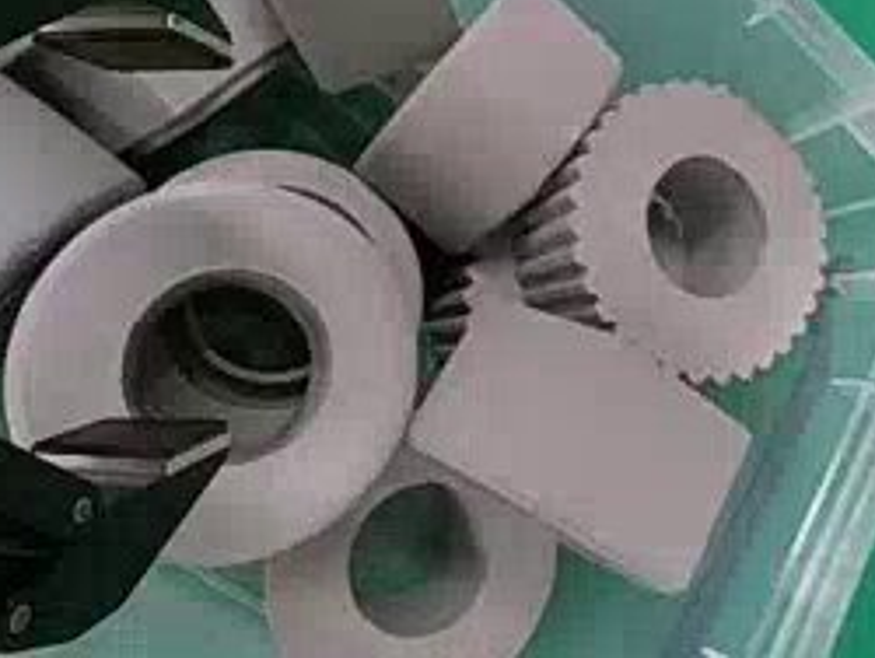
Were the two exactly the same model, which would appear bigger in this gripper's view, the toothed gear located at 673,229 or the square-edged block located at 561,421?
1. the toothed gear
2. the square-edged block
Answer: 2. the square-edged block
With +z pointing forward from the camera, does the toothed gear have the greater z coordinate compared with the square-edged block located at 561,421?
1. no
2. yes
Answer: 2. yes
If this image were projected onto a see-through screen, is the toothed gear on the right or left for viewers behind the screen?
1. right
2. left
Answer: 2. left
